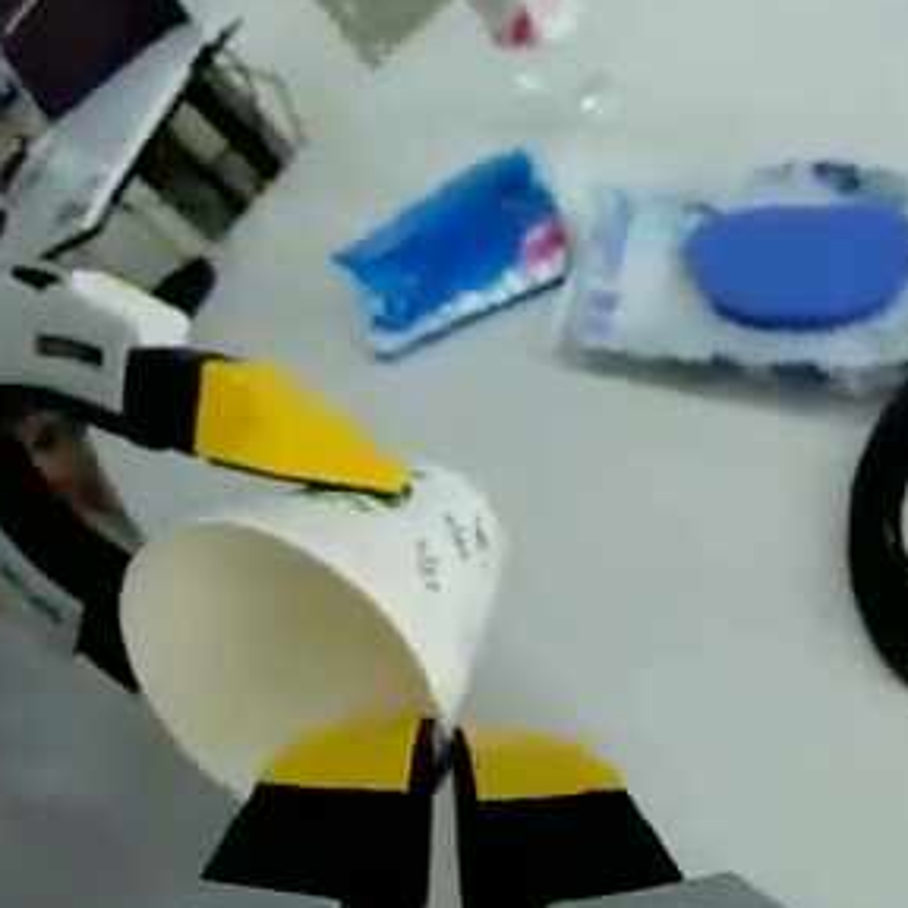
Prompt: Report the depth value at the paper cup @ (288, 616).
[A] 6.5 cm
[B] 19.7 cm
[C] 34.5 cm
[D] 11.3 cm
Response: D

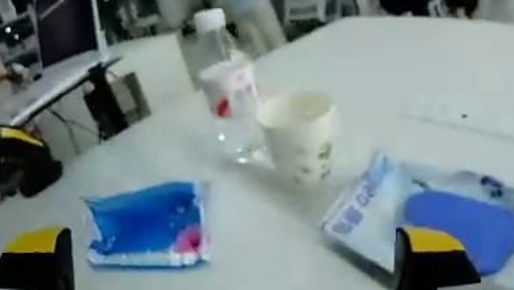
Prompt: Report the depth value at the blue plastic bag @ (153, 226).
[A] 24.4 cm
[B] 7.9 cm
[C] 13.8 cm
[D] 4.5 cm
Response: A

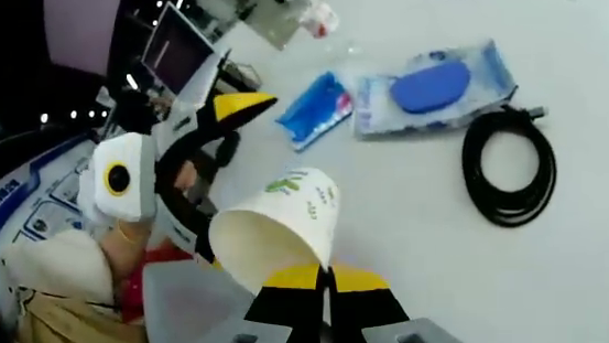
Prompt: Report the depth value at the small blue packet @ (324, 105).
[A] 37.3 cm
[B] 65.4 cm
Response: A

